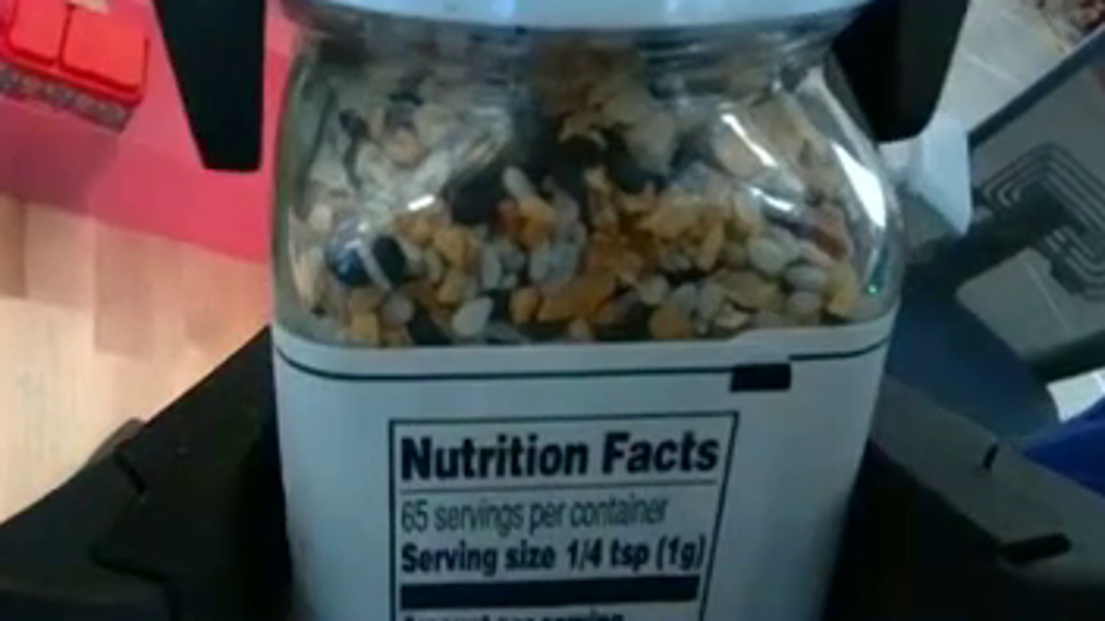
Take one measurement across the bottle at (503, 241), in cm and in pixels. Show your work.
Physical size ≈ 4.1 cm
Edge pixels: (278, 243), (899, 239)
Size in the image = √((899 − 278)² + (243 − 239)²) = 621 px
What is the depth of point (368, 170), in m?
0.065
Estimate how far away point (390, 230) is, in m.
0.064
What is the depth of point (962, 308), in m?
1.742
